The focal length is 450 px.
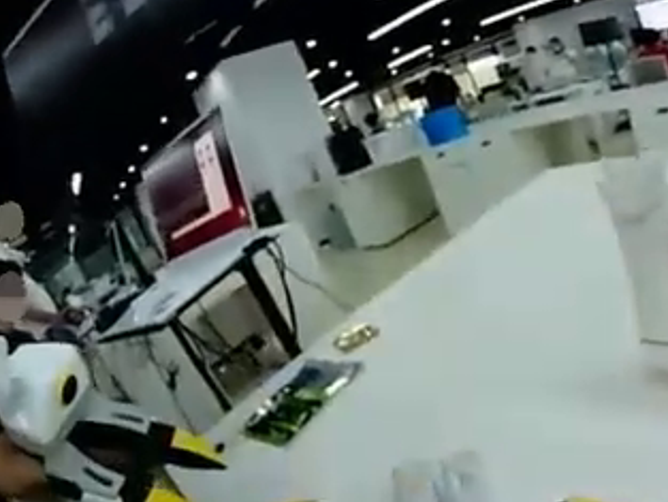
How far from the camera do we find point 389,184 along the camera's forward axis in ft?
13.220

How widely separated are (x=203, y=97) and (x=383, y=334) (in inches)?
208.50

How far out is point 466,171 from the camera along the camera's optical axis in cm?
297.0

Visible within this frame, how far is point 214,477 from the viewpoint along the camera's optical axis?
0.473 meters

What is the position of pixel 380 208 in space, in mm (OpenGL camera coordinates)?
(413, 385, -4044)

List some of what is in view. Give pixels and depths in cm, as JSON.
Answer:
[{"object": "tube", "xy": [634, 244], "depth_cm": 27.2}]

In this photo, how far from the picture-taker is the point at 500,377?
419 mm

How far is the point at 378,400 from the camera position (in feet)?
1.576

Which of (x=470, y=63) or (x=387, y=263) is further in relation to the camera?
(x=470, y=63)

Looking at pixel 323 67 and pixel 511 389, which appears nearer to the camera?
pixel 511 389

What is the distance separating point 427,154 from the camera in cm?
313.1

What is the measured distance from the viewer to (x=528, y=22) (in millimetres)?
5082

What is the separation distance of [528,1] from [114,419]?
6.382 meters

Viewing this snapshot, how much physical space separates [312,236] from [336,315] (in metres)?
2.614

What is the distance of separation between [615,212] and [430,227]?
379.4cm

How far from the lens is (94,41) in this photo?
0.709m

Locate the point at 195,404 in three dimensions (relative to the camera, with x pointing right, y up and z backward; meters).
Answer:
(-0.647, -0.655, -1.883)
